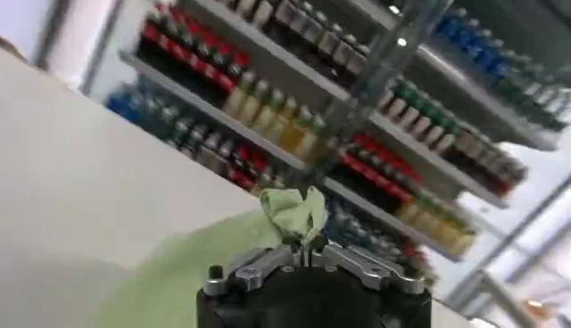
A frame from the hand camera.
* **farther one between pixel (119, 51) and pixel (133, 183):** Pixel (119, 51)
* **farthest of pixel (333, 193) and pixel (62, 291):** Pixel (333, 193)
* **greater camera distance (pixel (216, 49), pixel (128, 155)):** Pixel (216, 49)
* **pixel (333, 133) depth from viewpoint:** 124.3 centimeters
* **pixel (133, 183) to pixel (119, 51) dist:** 98.4 centimeters
